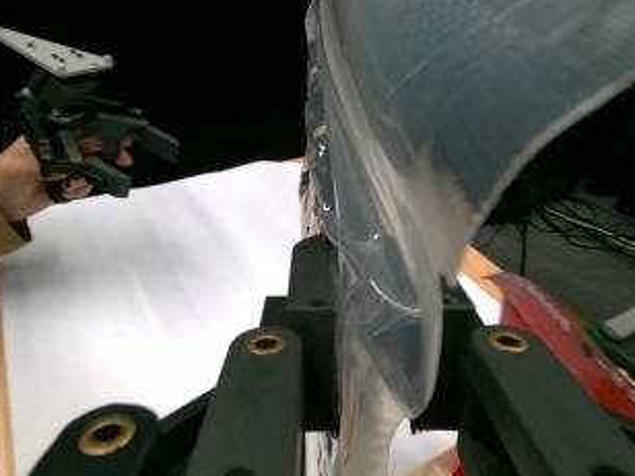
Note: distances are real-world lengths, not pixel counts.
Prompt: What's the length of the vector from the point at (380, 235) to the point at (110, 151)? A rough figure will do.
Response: Approx. 46 centimetres.

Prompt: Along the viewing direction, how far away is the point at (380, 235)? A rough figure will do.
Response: Approx. 8 centimetres.

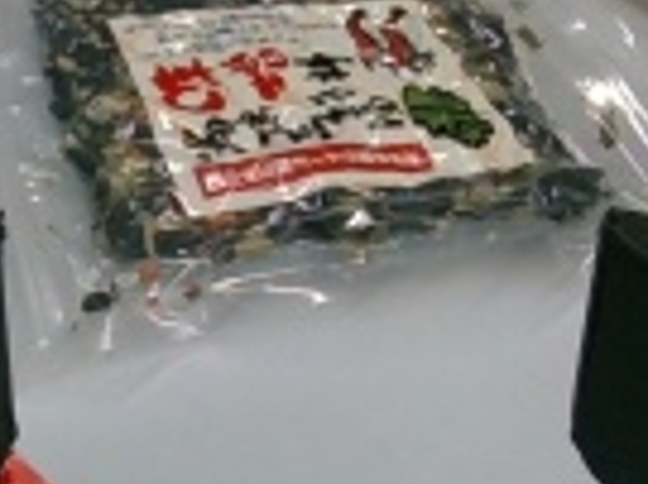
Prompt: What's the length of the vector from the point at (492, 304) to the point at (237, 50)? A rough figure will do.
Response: Approx. 12 centimetres.

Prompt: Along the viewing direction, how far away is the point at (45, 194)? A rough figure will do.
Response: Approx. 30 centimetres.

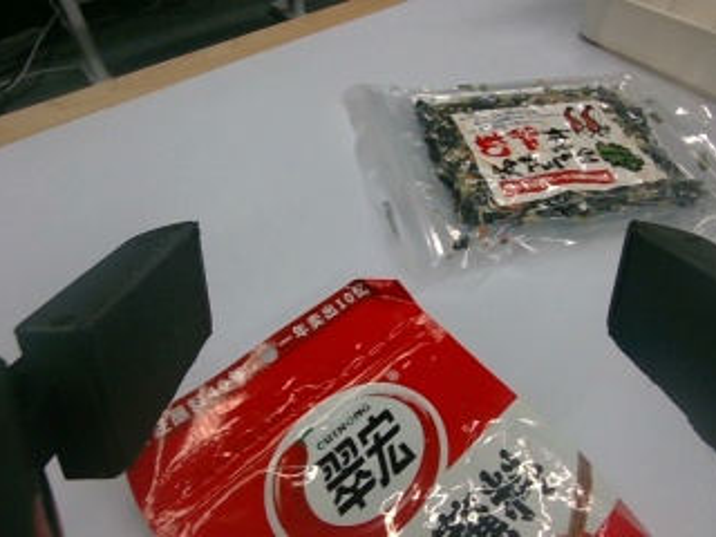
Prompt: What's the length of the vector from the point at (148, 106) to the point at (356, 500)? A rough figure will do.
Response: Approx. 34 centimetres.

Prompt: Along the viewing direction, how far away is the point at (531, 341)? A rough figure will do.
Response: Approx. 25 centimetres.

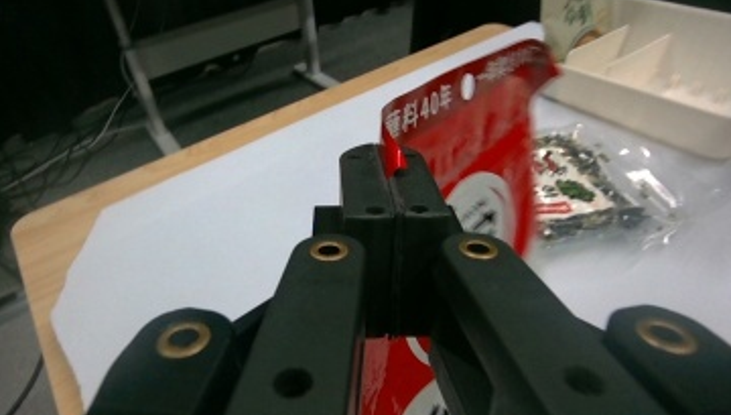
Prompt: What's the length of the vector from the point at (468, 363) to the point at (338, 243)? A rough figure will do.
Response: Approx. 3 centimetres.

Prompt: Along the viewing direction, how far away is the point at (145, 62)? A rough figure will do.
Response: Approx. 158 centimetres.

